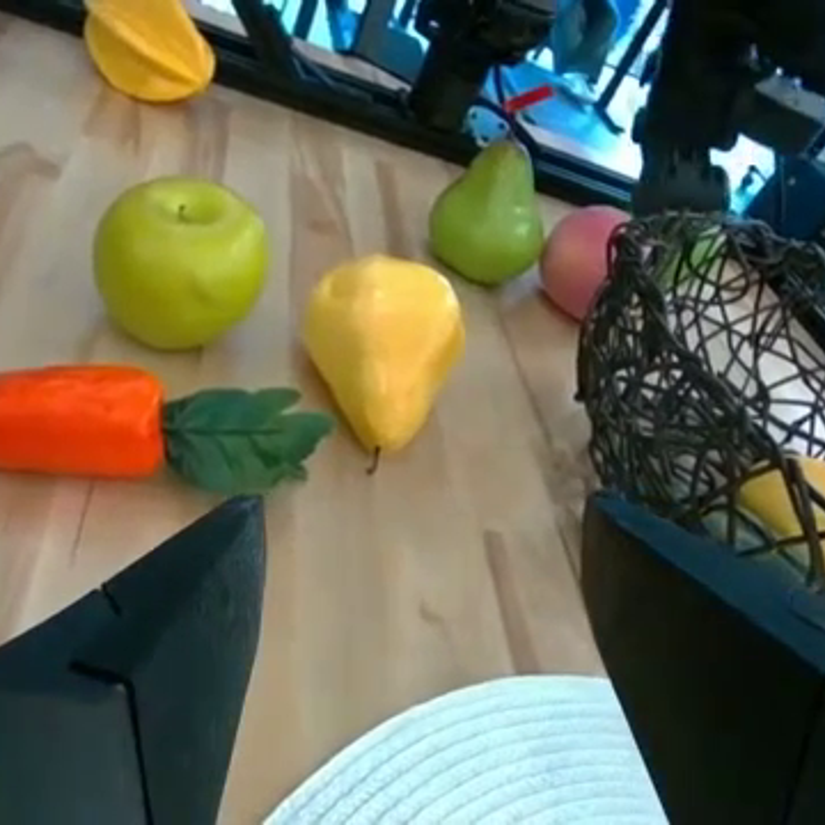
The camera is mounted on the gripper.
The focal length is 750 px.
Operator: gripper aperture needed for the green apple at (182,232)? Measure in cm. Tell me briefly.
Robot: Approximately 7.4cm.
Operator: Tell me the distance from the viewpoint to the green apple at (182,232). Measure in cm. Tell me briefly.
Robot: Maybe 30.8cm.
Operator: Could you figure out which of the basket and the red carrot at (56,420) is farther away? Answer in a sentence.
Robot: It would be the basket.
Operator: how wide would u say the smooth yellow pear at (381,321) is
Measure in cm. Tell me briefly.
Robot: About 7.3cm.
